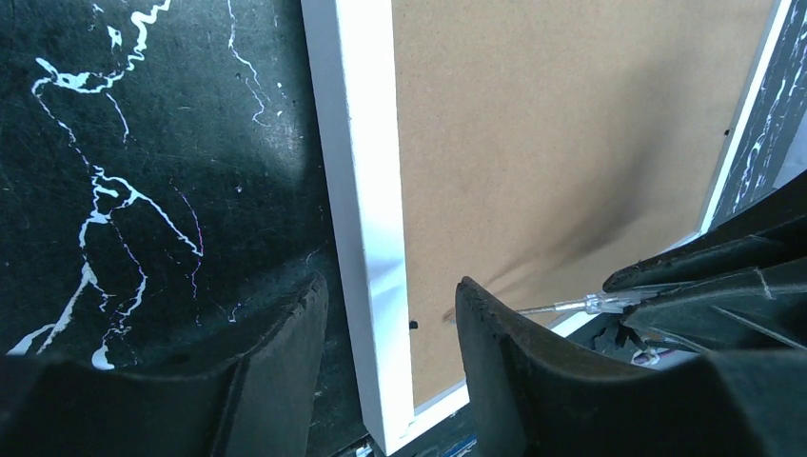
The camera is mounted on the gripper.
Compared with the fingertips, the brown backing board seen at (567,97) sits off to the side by 82 mm right.
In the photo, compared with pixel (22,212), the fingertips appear lower.
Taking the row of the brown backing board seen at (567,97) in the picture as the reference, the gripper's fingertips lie below it.
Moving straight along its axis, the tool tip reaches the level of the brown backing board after 87 mm.
